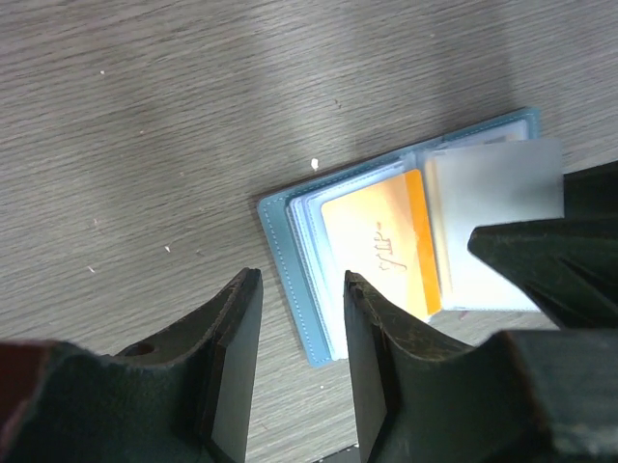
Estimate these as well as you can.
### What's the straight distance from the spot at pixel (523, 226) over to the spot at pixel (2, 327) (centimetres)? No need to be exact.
23 cm

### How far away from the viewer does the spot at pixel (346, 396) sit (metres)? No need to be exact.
0.24 m

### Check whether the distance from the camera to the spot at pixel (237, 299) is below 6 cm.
no

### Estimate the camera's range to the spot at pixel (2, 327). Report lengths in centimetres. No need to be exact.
17 cm

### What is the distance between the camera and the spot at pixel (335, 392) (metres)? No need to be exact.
0.23 m

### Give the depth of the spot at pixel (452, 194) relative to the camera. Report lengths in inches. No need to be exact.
8 in

